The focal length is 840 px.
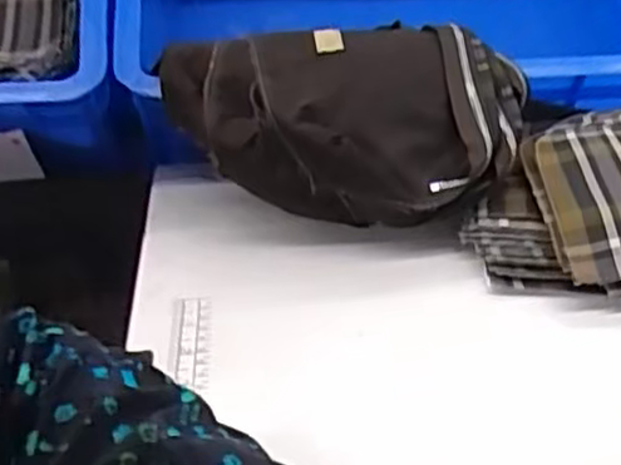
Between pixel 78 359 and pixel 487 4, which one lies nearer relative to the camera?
pixel 78 359

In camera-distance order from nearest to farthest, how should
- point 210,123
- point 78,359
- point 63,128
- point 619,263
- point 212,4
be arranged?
point 78,359
point 619,263
point 210,123
point 63,128
point 212,4

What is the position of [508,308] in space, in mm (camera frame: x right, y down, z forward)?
(122, 47, 503)

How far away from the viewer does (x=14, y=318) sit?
35.6 centimetres

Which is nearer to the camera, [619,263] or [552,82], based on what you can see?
[619,263]

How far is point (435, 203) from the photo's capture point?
540mm

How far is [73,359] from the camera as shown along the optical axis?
1.157 ft

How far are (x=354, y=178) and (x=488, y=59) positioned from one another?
153 millimetres

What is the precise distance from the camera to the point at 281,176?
538 millimetres

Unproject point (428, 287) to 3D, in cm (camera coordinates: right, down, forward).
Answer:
(7.3, 3.4, 51.3)

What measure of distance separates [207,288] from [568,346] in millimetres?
227

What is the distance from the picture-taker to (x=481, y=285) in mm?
514

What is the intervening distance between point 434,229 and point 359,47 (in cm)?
14.7

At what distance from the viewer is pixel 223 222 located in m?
0.58

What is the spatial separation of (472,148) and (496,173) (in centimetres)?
2.4

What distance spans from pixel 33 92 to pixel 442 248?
28.9cm

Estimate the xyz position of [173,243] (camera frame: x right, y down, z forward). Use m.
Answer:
(-0.088, 0.008, 0.569)

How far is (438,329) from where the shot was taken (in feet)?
1.68

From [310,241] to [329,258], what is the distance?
0.073 ft

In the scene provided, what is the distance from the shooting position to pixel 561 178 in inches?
21.58

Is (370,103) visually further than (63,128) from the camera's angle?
No

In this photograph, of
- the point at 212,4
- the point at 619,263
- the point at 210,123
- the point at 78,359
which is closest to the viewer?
the point at 78,359

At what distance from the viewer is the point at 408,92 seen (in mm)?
574
